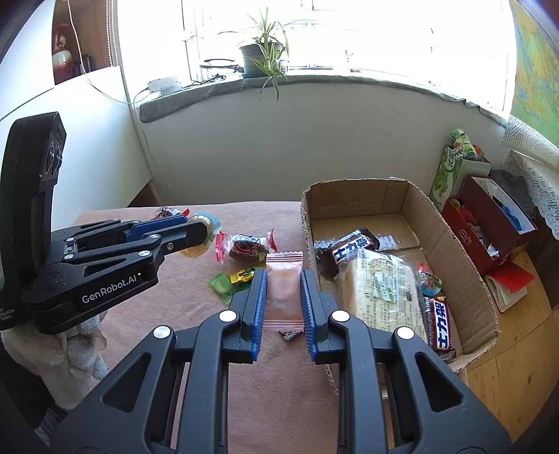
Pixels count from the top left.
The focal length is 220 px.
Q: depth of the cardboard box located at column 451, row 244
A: From the viewpoint of this photo, the cardboard box located at column 451, row 244 is 19.3 centimeters away.
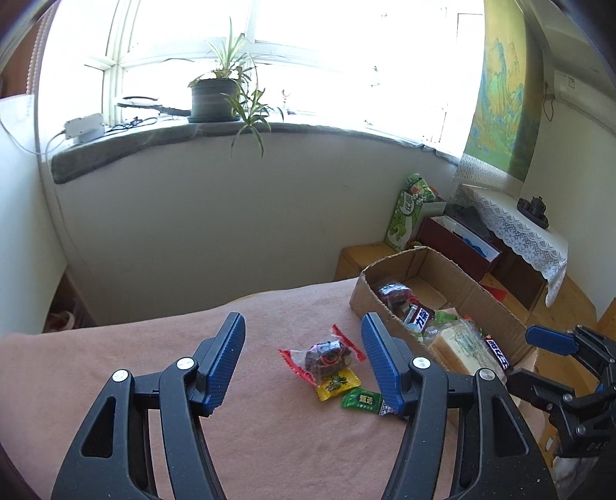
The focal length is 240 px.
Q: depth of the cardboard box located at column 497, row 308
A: From the viewpoint of this photo, the cardboard box located at column 497, row 308 is 25.6 centimeters away.
